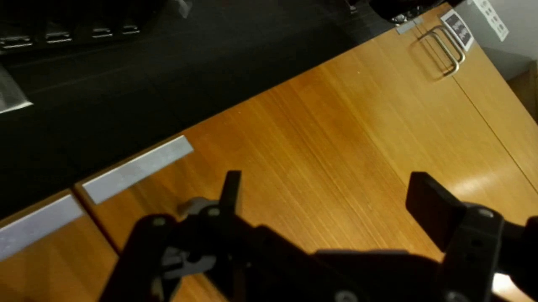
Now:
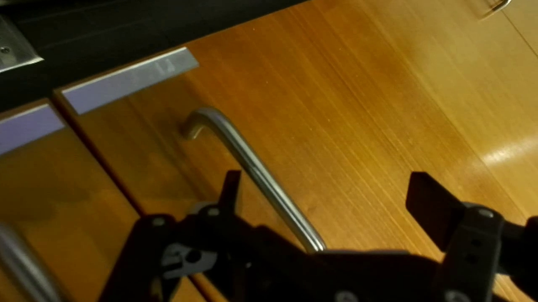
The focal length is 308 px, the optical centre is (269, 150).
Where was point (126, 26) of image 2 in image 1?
[114, 72]
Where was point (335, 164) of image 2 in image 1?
[305, 232]
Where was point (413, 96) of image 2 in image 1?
[372, 163]
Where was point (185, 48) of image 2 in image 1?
[182, 136]
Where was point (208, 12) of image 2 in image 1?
[192, 60]
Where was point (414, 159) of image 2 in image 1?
[372, 223]
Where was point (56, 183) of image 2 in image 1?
[75, 267]
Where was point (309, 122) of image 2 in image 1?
[284, 195]
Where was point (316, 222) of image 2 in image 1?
hidden
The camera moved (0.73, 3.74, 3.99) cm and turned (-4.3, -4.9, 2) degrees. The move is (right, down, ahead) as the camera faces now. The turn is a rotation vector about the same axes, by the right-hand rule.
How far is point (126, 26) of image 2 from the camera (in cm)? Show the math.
In image 1: (114, 72)
Lens distortion: small
With the camera's turn undone = (114, 72) rotated by (4.3, 4.9, -2) degrees = (140, 55)
Disparity in y = 55 - 26 = 29 px
Pixels from centre = 55 - 150 = -95 px
Depth = (focal length × move down - pixels from centre × move ahead) / disparity = (308 × 3.74 - (-95) × 3.99) / 29 = (1151.92 - (-379.05)) / 29 = 1530.97 / 29 = 52.8 cm
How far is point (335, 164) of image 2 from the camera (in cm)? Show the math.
In image 1: (305, 232)
Lens distortion: small
With the camera's turn undone = (305, 232) rotated by (4.3, 4.9, -2) degrees = (334, 207)
Disparity in y = 207 - 164 = 43 px
Pixels from centre = 207 - 150 = 57 px
Depth = (focal length × move down - pixels from centre × move ahead) / disparity = (308 × 3.74 - 57 × 3.99) / 43 = (1151.92 - 227.43) / 43 = 924.49 / 43 = 21.5 cm
